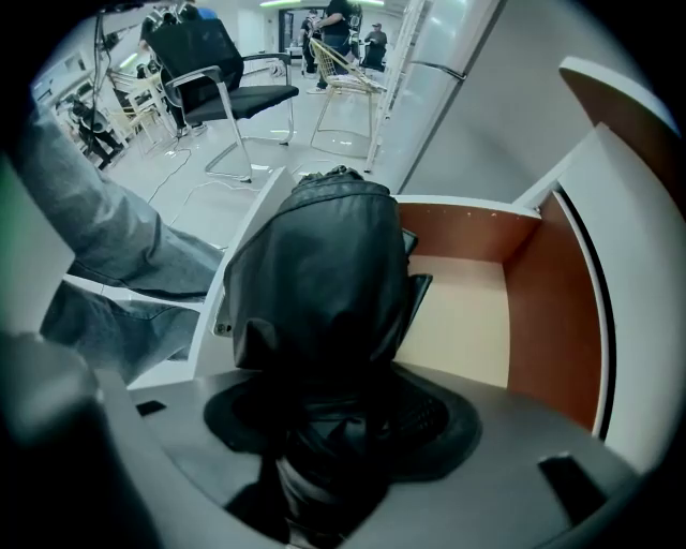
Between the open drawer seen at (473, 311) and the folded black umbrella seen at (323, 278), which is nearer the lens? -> The folded black umbrella.
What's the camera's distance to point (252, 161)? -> 833 millimetres.
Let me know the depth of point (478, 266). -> 183 millimetres.
